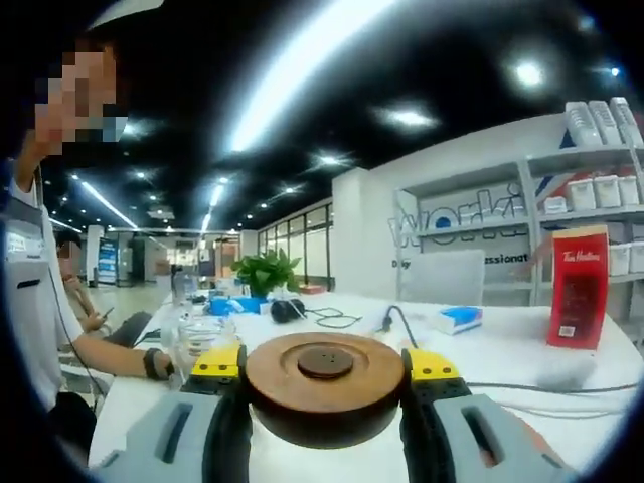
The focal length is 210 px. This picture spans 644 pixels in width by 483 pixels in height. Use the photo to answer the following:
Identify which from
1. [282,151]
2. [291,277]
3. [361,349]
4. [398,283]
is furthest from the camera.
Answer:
[282,151]

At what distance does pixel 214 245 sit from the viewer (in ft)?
15.987

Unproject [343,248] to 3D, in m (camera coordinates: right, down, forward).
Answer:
(0.200, -0.005, 3.591)

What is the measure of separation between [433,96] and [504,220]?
1.581 m

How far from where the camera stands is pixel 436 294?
3.290ft

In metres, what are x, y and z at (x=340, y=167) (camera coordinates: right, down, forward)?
(0.155, -1.420, 3.561)

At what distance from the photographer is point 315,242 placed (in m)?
5.283

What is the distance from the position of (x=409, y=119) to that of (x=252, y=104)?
1.912 m

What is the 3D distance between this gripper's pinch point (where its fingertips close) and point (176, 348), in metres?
0.265

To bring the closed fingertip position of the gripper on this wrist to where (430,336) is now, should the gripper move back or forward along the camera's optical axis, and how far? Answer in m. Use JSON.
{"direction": "forward", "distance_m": 0.397}

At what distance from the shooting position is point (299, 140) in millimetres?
2740

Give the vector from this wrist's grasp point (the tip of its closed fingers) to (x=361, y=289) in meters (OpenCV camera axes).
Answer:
(0.454, 0.581, 3.126)

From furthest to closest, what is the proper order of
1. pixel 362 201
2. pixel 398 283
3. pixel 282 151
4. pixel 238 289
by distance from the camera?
pixel 362 201
pixel 282 151
pixel 398 283
pixel 238 289

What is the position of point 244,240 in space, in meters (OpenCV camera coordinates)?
(-2.401, -0.201, 5.497)

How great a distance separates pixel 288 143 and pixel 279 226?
368.9 centimetres

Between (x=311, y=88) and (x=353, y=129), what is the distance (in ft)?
3.033

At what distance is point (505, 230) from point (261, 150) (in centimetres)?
345.3

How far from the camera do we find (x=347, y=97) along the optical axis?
6.336 feet

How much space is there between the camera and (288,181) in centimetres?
402.8

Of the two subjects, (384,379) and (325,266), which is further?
(325,266)

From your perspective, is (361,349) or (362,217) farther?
(362,217)

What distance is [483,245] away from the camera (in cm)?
202.4

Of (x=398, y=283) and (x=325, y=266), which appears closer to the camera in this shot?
(x=398, y=283)

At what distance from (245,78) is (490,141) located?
2.878m

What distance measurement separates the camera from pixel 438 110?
196.2cm

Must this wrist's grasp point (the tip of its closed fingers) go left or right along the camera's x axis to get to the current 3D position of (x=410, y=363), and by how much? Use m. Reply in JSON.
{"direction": "right", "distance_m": 0.024}

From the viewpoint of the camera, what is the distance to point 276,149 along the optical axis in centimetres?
289.0
